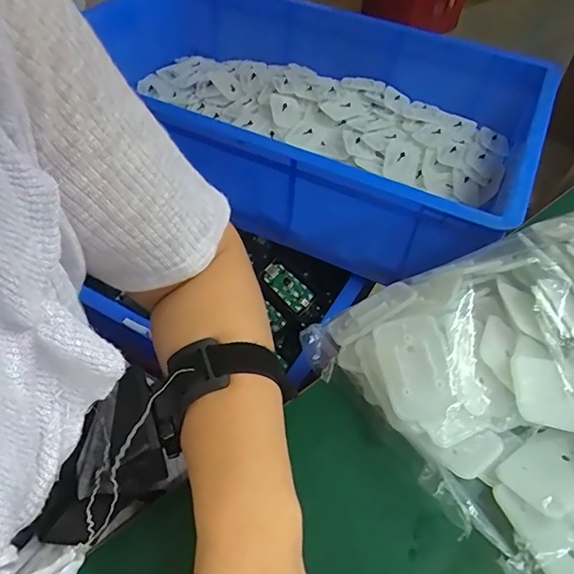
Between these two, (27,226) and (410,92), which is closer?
(27,226)

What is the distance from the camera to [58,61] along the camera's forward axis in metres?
0.193

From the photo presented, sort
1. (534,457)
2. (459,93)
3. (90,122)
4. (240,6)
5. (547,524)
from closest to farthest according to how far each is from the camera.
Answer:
(90,122) < (547,524) < (534,457) < (459,93) < (240,6)

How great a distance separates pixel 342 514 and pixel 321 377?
0.090m

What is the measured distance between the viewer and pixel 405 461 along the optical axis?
0.960 ft

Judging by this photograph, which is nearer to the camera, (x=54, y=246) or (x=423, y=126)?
(x=54, y=246)

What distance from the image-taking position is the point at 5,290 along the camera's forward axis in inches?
6.45

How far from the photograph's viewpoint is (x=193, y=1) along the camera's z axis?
788 millimetres

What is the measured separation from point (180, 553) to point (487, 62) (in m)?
0.616

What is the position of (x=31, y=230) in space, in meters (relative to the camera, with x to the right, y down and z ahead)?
(-0.101, -0.022, 0.190)

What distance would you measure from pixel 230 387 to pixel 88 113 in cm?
15.1

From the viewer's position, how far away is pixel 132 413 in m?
0.294

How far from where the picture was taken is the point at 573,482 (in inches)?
11.06

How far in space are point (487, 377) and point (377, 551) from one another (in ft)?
0.409

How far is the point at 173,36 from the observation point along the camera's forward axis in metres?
0.826

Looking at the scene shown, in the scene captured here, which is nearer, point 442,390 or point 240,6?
point 442,390

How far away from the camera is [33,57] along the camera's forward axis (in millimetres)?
181

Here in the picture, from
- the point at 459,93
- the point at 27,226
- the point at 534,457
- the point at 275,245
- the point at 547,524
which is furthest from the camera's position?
the point at 459,93

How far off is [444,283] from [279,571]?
21.4 cm

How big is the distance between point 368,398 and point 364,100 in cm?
51.0

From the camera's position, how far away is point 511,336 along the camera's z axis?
32.2 cm

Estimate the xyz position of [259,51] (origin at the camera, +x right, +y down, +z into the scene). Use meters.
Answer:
(-0.043, -0.372, 0.763)

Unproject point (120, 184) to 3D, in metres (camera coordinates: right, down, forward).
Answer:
(-0.080, -0.050, 0.234)
